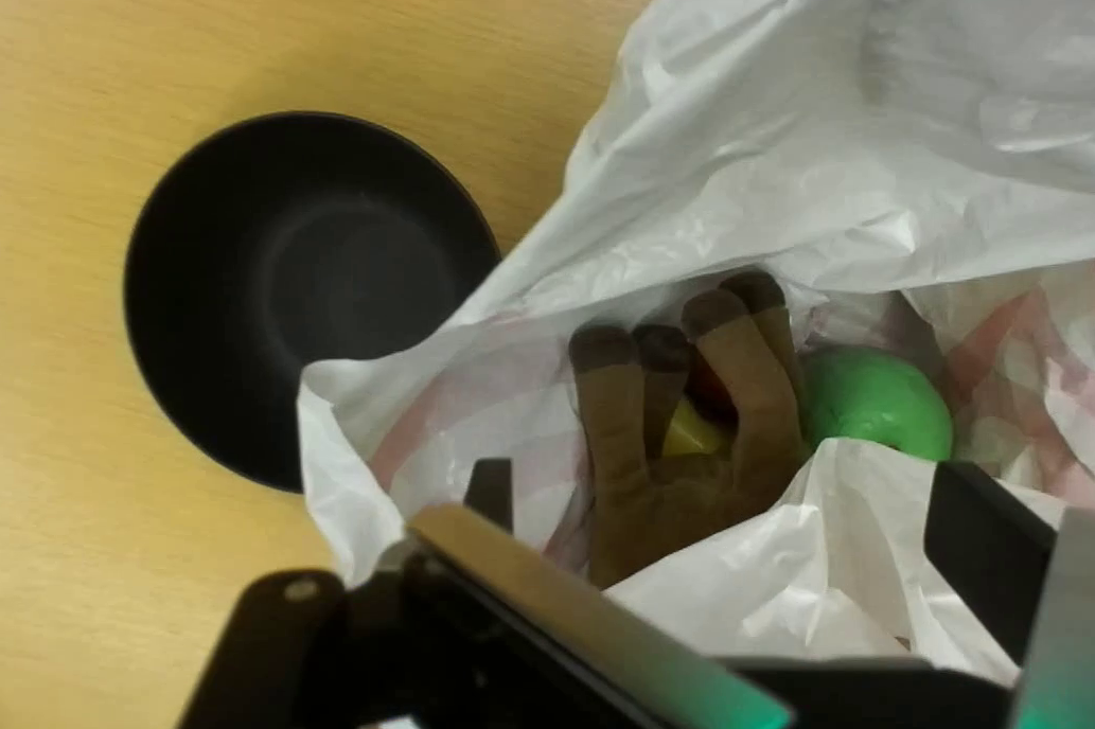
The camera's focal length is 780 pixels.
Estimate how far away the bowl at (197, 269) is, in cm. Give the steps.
Real span ≈ 16.6 cm
Edges: (163, 411), (403, 136)
Span in the image = √((403 − 163)² + (411 − 136)²) = 365 px
Distance = focal length × real span / span in the image = 780 × 16.6 / 365 = 35.5 cm
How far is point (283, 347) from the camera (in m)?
0.409
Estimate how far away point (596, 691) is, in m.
0.080
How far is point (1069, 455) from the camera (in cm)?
29.2
